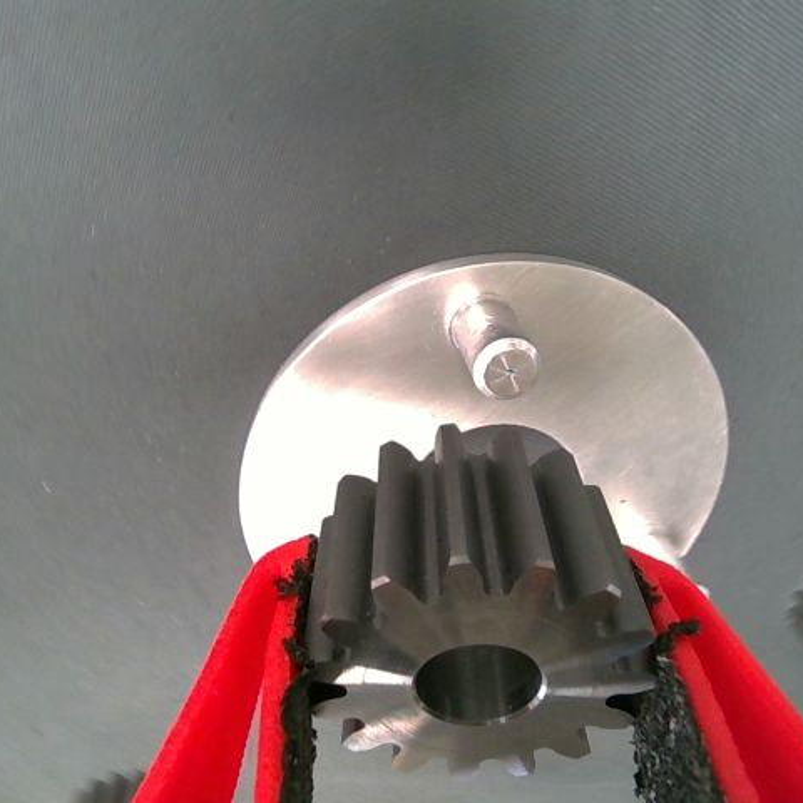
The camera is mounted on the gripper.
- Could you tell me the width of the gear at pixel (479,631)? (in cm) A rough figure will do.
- about 4 cm
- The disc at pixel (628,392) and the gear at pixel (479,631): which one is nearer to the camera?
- the gear
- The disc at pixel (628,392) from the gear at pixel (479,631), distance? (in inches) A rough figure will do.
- about 4 in
